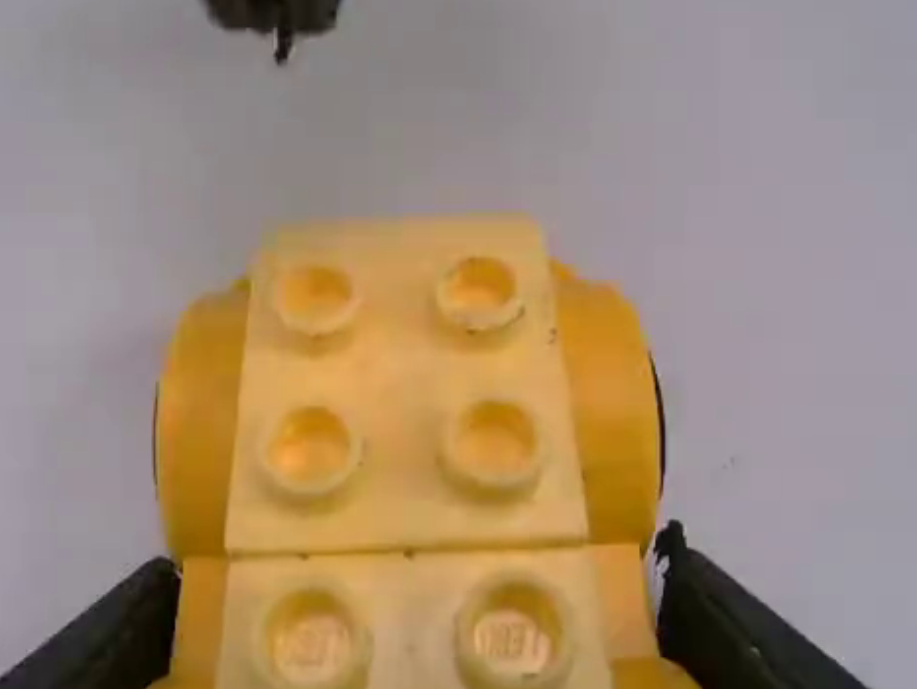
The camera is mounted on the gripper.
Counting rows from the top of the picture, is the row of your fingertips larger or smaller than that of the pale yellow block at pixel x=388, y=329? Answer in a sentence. The row number is larger for the fingertips.
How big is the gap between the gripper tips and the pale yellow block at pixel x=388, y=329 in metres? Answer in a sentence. I estimate 0.042m.
